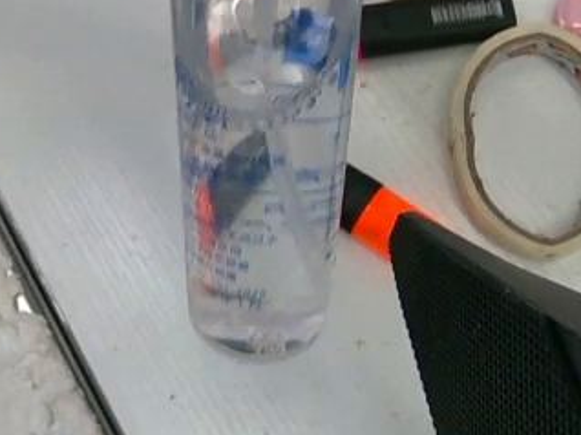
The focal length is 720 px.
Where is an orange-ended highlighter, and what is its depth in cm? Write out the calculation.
Pixel: (371, 207)
Edges: (356, 236), (388, 189)
Size in pixels = sqrt((388 - 356)**2 + (236 - 189)**2) = 57 px
Real size ~ 2.5 cm
Depth = focal length * real size / size in pixels = 720 * 2.5 / 57 = 31.6 cm
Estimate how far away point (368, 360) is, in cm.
31.7
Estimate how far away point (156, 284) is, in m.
0.350
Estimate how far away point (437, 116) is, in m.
0.342
